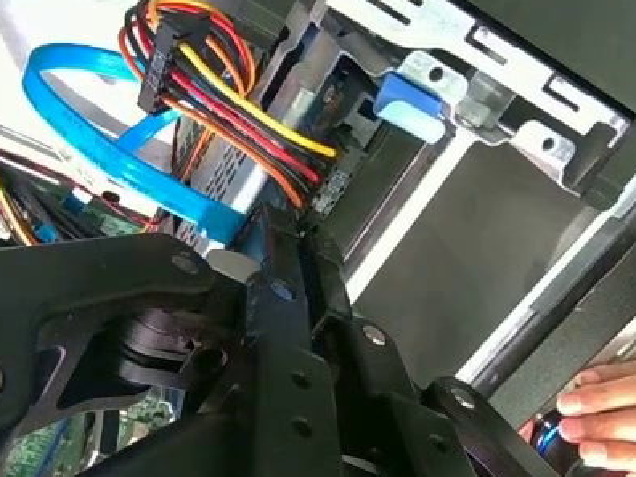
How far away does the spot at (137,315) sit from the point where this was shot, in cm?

10.0 centimeters.

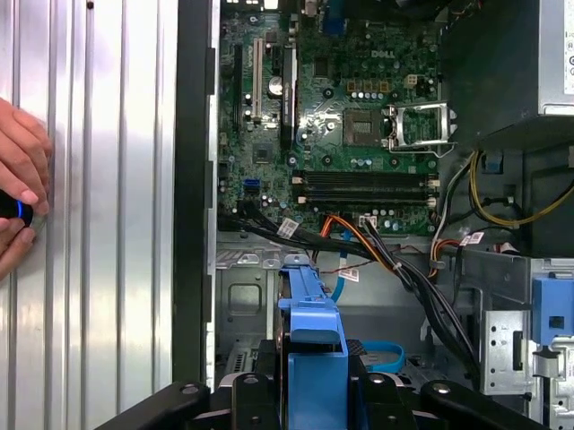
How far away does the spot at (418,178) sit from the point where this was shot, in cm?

39.2 centimeters.

